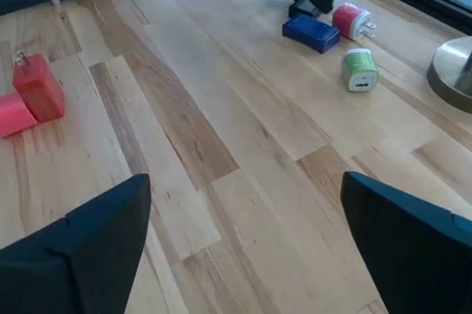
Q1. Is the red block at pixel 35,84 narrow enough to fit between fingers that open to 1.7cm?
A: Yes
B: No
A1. B

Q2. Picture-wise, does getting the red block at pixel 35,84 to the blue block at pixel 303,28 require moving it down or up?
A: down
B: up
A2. B

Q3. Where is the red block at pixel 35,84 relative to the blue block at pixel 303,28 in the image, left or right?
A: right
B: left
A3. B

